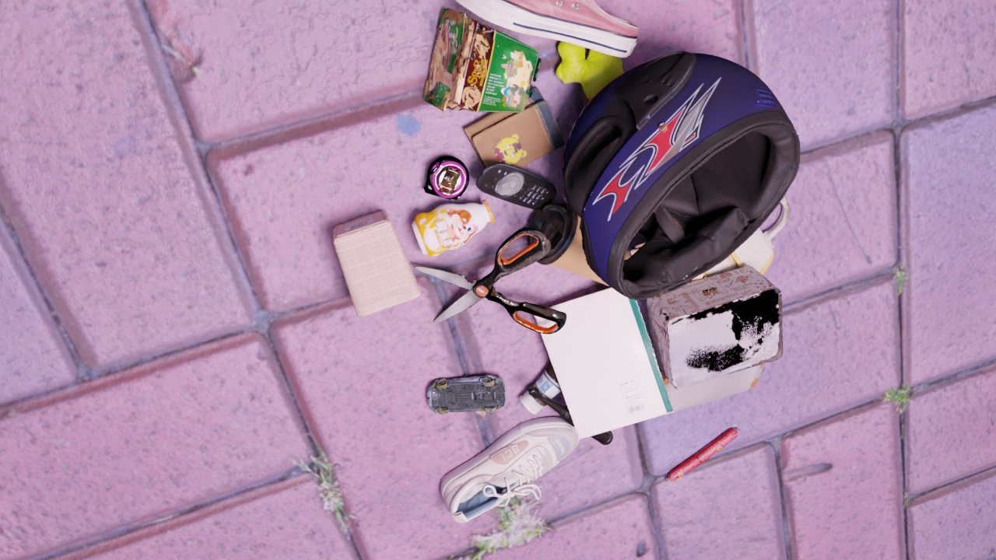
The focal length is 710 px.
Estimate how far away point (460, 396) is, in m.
1.066
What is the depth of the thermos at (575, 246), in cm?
101.7
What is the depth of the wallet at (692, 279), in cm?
104.8
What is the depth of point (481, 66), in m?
0.845
